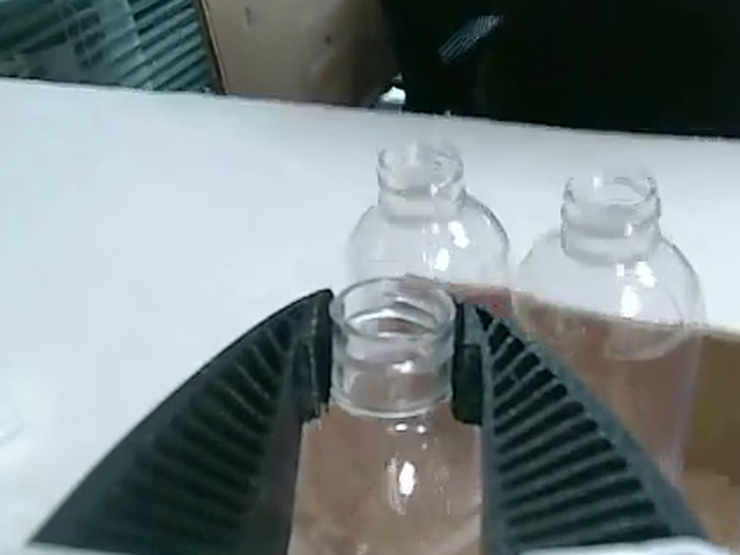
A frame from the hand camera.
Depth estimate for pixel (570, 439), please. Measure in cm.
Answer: 10.3 centimetres
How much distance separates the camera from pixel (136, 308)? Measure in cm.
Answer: 34.8 centimetres
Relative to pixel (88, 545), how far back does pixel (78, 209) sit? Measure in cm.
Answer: 33.6 centimetres
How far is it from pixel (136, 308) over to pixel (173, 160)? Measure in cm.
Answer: 13.3 centimetres
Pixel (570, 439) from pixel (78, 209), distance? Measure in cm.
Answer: 36.7 centimetres
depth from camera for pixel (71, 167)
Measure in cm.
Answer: 46.1 centimetres
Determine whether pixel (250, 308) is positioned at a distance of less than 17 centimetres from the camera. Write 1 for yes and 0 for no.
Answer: 0
